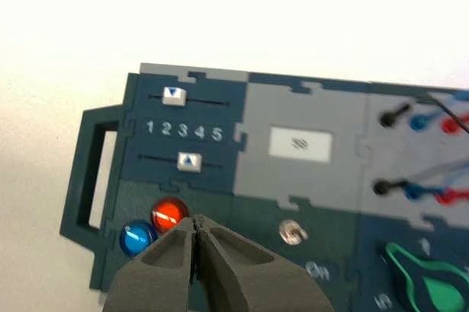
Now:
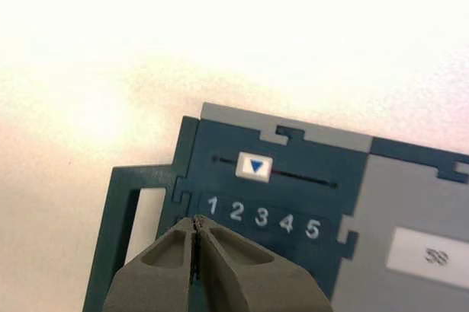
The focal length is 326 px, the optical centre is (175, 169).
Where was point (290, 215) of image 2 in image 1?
[201, 126]
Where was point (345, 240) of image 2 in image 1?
[239, 139]
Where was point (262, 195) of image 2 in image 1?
[181, 115]
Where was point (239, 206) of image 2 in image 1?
[167, 125]
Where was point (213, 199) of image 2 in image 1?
[150, 122]
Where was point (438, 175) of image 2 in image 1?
[292, 90]
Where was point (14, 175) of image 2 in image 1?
[14, 151]
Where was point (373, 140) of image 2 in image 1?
[249, 74]
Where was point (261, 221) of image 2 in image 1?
[183, 133]
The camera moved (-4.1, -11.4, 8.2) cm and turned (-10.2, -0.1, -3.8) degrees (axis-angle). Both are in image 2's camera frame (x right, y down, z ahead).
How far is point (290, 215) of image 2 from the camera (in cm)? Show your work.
Match in image 1: (201, 126)
Lens distortion: small
With the camera's turn undone = (201, 126) rotated by (10.2, 0.1, 3.8) degrees = (208, 67)
Shift in y = 67 - 215 = -148 px
Pixels from centre = 67 - 169 = -102 px
Depth = (focal length * move down - pixels from centre * move ahead) / shift = (326 * (-11.4) - (-102) * 8.2) / (-148) = (-3716.4 - (-836.4)) / (-148) = -2880 / (-148) = 19.5 cm
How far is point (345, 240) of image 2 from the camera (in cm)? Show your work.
Match in image 1: (239, 139)
Lens distortion: small
With the camera's turn undone = (239, 139) rotated by (10.2, 0.1, 3.8) degrees = (246, 83)
Shift in y = 83 - 240 = -157 px
Pixels from centre = 83 - 169 = -86 px
Depth = (focal length * move down - pixels from centre * move ahead) / shift = (326 * (-11.4) - (-86) * 8.2) / (-157) = (-3716.4 - (-705.2)) / (-157) = -3011.2 / (-157) = 19.2 cm
